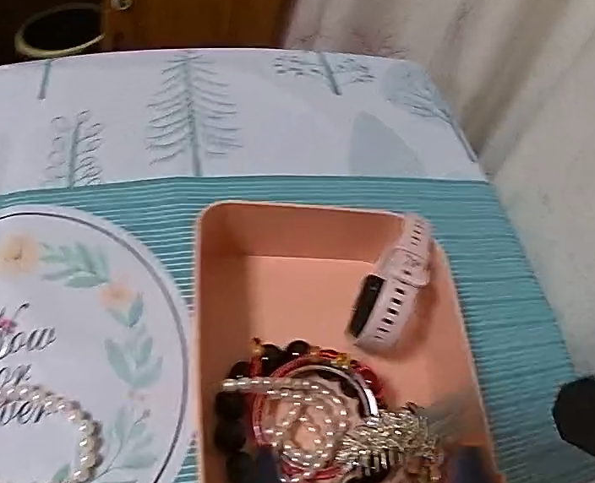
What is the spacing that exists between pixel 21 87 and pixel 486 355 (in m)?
0.376

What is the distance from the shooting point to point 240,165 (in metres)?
0.335

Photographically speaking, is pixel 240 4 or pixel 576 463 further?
pixel 240 4

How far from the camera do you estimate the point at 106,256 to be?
0.277 metres

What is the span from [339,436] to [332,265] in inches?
4.10

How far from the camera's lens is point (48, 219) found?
283mm

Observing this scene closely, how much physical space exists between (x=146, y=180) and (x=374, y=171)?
6.02 inches

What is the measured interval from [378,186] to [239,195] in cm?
9.5

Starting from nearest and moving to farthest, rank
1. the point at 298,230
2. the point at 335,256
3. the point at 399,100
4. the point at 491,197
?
1. the point at 298,230
2. the point at 335,256
3. the point at 491,197
4. the point at 399,100

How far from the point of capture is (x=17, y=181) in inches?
11.58

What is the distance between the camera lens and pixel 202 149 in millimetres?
336

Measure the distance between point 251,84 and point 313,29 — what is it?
1.488 ft

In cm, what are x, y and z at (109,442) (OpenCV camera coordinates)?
(-9.1, 9.0, 22.0)

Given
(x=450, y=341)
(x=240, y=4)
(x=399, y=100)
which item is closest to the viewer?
(x=450, y=341)

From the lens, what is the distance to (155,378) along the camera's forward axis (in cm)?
24.3

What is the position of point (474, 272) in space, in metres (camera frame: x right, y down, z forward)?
(0.115, 0.018, 0.325)

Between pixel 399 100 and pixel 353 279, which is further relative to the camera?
pixel 399 100

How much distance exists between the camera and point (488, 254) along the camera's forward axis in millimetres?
338

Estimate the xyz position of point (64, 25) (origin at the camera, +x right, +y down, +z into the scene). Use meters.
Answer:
(-0.573, -0.544, 1.110)

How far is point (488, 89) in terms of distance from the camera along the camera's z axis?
454mm

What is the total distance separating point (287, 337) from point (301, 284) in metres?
0.033

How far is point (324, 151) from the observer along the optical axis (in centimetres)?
35.9

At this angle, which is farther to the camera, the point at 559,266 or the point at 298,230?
the point at 559,266
